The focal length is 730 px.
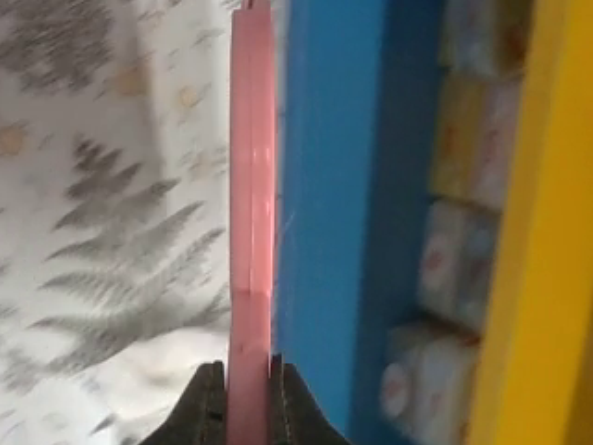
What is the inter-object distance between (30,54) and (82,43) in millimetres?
22

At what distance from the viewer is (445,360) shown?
0.411m

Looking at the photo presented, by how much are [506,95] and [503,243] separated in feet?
0.409

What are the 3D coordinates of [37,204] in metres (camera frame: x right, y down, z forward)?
(-0.105, -0.007, 0.291)

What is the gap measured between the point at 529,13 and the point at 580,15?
110mm

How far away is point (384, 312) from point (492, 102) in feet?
0.436

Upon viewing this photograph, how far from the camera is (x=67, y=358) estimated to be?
317 millimetres

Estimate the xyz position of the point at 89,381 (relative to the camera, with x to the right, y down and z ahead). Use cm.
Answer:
(-9.6, 7.3, 32.7)

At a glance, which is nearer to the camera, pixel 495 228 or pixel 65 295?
pixel 65 295

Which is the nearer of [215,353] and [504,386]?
[504,386]

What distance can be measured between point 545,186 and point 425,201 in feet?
0.540

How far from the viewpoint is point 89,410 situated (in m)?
0.331

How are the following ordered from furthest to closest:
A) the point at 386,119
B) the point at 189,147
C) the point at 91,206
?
the point at 386,119 → the point at 189,147 → the point at 91,206

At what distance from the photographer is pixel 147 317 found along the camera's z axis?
1.114ft

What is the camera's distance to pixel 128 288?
1.078ft

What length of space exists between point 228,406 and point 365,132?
289 millimetres

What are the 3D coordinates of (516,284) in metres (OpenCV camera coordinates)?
(0.081, 0.023, 0.273)

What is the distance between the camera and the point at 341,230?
0.394m

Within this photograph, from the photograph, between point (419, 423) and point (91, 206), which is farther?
point (419, 423)

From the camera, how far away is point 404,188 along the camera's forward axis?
41.5 cm

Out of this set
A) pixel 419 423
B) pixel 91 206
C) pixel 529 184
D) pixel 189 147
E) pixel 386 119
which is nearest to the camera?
pixel 529 184

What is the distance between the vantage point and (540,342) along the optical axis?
0.290 meters

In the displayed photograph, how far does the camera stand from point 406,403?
434 mm
